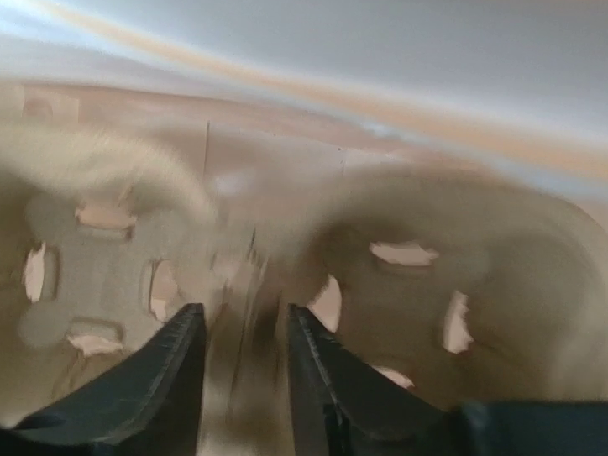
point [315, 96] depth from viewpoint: 0.161 m
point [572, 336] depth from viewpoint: 0.159 m
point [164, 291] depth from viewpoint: 0.162 m
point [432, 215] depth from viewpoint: 0.153 m
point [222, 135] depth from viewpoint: 0.155 m
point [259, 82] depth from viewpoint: 0.157 m
